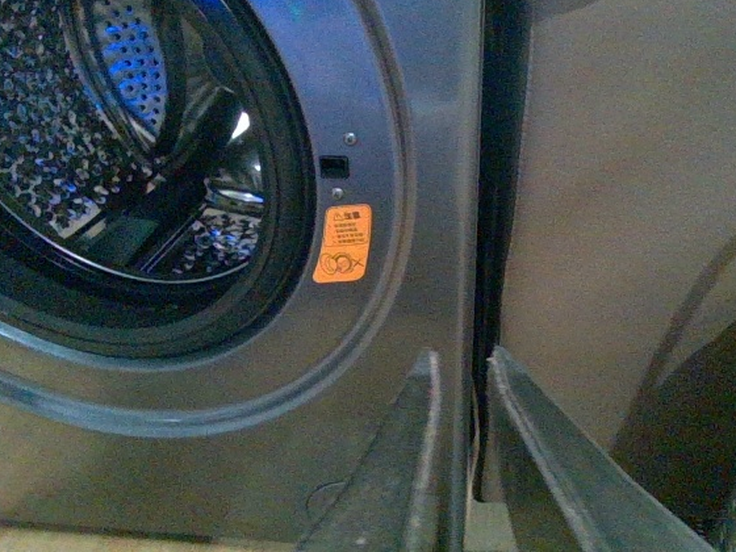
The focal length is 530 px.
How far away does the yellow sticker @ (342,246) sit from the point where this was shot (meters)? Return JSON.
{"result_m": 0.353}
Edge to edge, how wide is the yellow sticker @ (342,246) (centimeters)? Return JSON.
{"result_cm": 3.3}
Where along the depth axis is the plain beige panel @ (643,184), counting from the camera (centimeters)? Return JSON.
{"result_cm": 32.9}
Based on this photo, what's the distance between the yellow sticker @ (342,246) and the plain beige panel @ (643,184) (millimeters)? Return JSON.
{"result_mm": 198}
